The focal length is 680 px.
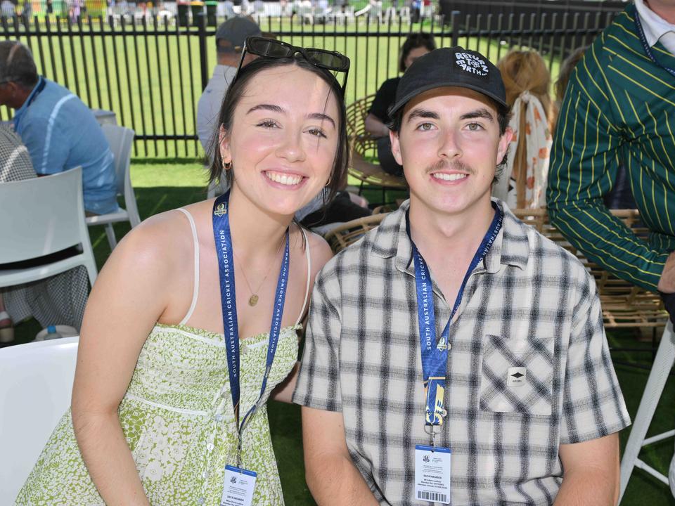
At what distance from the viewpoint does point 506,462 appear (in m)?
1.74

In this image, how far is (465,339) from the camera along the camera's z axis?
1751 mm

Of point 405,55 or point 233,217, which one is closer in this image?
point 233,217

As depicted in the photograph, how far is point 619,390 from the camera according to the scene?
1.75 metres

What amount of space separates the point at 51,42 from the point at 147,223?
9.51m

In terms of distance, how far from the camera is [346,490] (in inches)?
68.8

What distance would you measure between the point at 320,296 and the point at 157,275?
444 millimetres

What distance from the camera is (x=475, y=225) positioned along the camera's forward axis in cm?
183

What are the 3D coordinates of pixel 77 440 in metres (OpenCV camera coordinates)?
(-0.64, 0.46, 1.66)

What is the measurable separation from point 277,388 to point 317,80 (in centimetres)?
94

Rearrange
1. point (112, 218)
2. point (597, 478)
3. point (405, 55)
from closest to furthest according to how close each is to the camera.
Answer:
1. point (597, 478)
2. point (112, 218)
3. point (405, 55)

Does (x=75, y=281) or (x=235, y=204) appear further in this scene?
(x=75, y=281)

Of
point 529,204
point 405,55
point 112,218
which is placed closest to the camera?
point 529,204

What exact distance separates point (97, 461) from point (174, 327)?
37 centimetres

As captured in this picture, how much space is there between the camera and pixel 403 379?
178 cm

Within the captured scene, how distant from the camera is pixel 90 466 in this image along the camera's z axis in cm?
165

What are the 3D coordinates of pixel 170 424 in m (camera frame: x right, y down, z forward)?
(-0.44, 0.45, 1.77)

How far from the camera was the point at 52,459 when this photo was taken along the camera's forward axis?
1748mm

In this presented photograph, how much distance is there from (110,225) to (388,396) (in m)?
4.01

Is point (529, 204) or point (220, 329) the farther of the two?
point (529, 204)

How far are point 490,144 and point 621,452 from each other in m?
2.32

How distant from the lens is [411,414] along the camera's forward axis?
5.82 feet

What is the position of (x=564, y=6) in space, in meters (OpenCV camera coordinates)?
(6.15, -6.67, 18.41)
